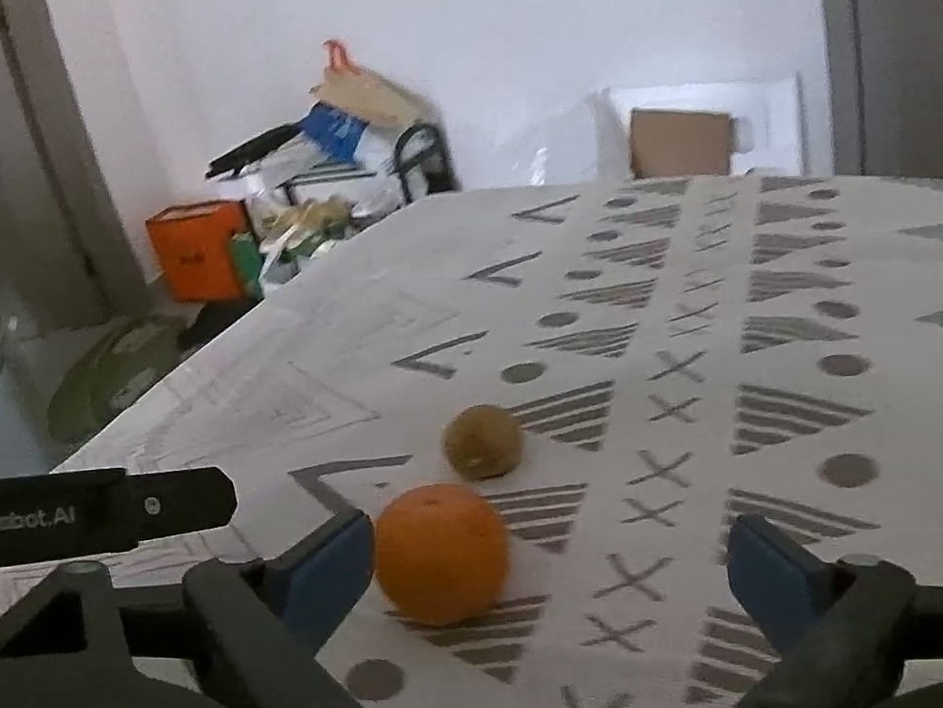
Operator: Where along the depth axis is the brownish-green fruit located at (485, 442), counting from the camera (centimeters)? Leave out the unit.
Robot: 24.8
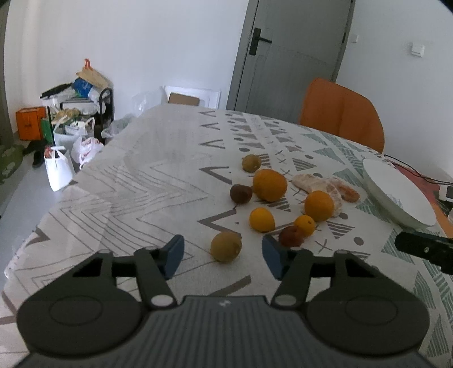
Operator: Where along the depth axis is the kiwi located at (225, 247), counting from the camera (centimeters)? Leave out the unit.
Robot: 17.2
